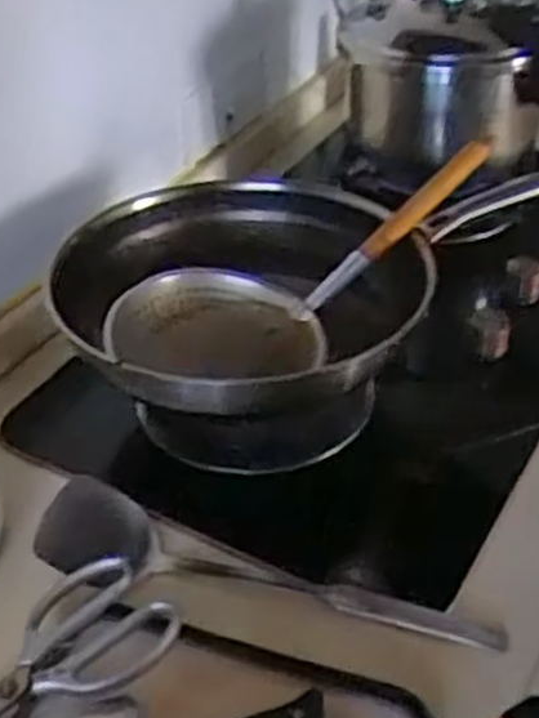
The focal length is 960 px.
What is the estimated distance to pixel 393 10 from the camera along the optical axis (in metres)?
1.11

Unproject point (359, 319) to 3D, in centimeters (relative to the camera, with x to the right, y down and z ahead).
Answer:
(8.2, -3.7, 89.6)

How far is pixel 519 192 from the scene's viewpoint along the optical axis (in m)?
0.92

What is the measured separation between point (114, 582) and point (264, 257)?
1.298 feet

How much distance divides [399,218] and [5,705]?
0.52 meters

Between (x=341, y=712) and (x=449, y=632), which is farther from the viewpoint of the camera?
(x=449, y=632)

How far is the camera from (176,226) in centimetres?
94.8

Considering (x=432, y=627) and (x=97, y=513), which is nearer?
(x=432, y=627)

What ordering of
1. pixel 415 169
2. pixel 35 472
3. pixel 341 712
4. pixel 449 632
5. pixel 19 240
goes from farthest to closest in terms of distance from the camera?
1. pixel 415 169
2. pixel 19 240
3. pixel 35 472
4. pixel 449 632
5. pixel 341 712

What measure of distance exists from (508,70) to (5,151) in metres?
0.96

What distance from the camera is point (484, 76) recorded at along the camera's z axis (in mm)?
1049

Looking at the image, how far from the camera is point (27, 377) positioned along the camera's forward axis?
0.96 m

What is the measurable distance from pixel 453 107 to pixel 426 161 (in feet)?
0.26

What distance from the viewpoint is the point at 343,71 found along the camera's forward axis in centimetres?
143.6

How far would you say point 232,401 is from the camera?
71.3 centimetres

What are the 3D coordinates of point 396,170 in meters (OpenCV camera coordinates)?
(0.149, -0.222, 1.143)

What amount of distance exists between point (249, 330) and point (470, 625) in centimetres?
31.2

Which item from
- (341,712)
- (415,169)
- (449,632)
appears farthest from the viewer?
(415,169)

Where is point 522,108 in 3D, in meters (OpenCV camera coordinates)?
(0.277, -0.275, 1.076)

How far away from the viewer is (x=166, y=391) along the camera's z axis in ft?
2.34

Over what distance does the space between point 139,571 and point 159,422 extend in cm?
13.0

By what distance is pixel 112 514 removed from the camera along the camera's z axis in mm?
788

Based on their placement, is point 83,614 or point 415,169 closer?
point 83,614
